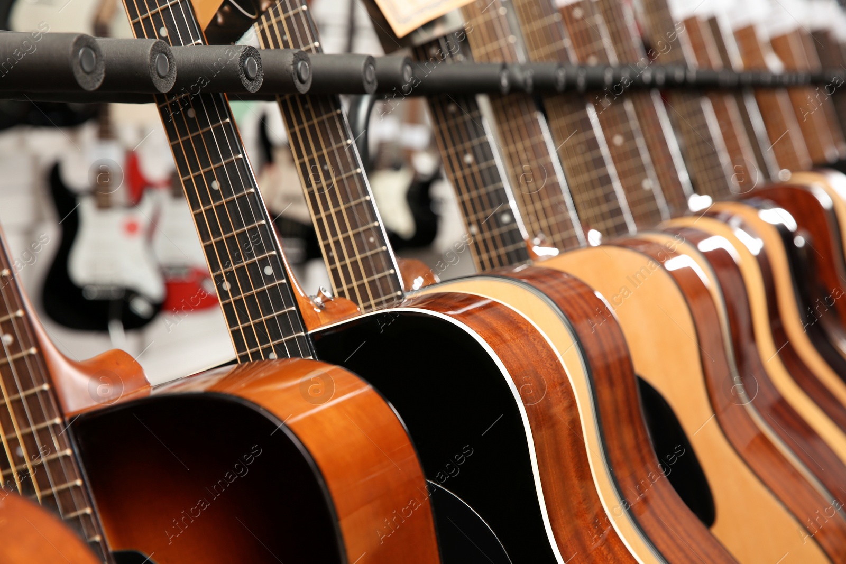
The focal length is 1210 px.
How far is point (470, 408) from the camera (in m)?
1.975
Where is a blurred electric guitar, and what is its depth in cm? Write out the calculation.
Location: (102, 249)
Endpoints: (102, 107), (106, 329)
Size in pixels = sqrt((106 - 102)^2 + (329 - 107)^2) = 222 px
Actual size: about 50.0 cm
Distance from the camera = focal length * actual size / size in pixels = 1210 * 50.0 / 222 = 272.5 cm
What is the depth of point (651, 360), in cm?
243.8
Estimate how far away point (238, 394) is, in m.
1.658
